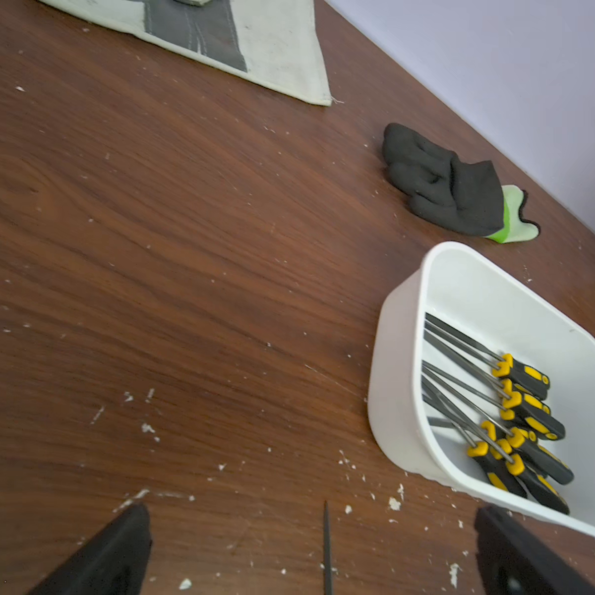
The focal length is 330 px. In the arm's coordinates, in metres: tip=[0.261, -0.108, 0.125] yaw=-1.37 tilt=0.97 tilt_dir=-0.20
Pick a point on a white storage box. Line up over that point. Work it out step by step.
White storage box: at (458, 288)
Going straight down, the gripper lands at: (209, 493)
Offset right in the picture ≈ 0.185 m
Offset up in the picture ≈ 0.145 m
Picture right, in the arm's axes = (cos(yaw), sin(yaw)) = (cos(-1.37), sin(-1.37)) = (0.199, -0.980)
Picture up, in the arm's axes = (-sin(yaw), cos(yaw)) = (0.980, 0.199)
Move = offset right × picture right + offset up × picture up = 0.185 × (0.199, -0.980) + 0.145 × (0.980, 0.199) = (0.179, -0.152) m
Target = tip + move = (0.261, -0.108) + (0.179, -0.152) = (0.440, -0.260) m
Distance to move = √(0.179² + (-0.152)²) = 0.235 m
Lined up already (within 0.02 m)? 0.235 ≥ 0.02, so no
